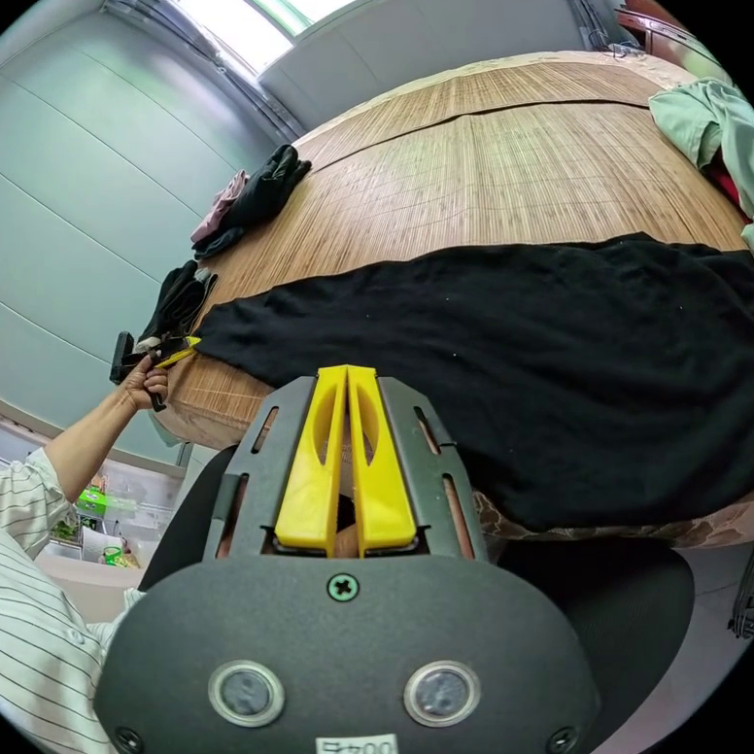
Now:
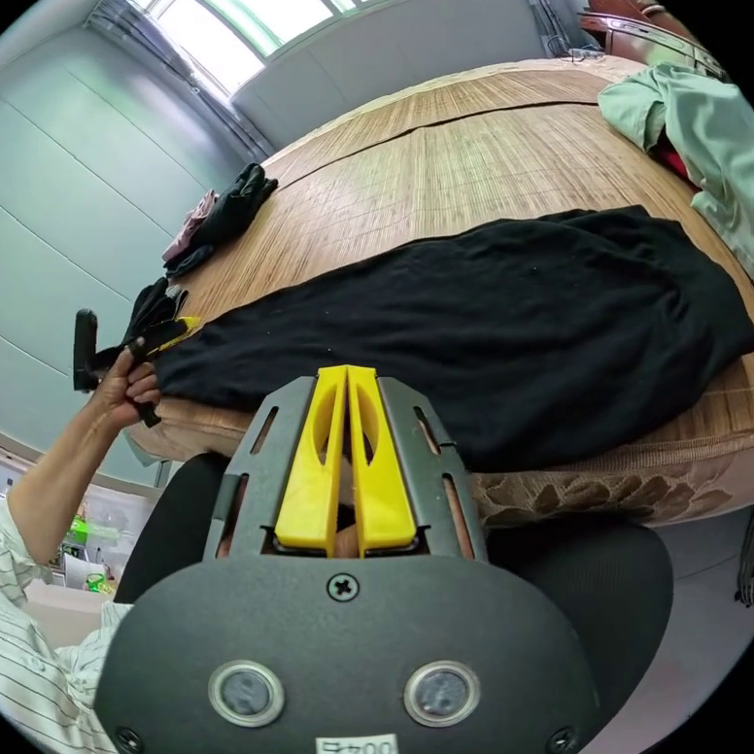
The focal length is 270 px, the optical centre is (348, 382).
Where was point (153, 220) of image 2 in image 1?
[180, 199]
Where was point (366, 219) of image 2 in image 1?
[413, 211]
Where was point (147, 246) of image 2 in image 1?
[175, 226]
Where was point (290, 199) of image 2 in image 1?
[325, 183]
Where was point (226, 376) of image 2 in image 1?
[263, 373]
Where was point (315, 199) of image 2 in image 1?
[354, 185]
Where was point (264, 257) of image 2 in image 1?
[300, 245]
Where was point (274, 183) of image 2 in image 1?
[307, 165]
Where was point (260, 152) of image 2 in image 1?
[290, 131]
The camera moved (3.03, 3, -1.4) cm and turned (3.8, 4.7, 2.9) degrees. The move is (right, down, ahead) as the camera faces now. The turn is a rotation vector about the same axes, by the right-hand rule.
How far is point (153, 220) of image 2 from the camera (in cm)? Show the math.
Same point in image 1: (180, 199)
Lens distortion: too large to triangulate
Depth by eye ≈ 152.0 cm
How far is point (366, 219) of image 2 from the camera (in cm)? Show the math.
Same point in image 1: (413, 211)
Lens distortion: too large to triangulate
Depth by eye ≈ 45.1 cm
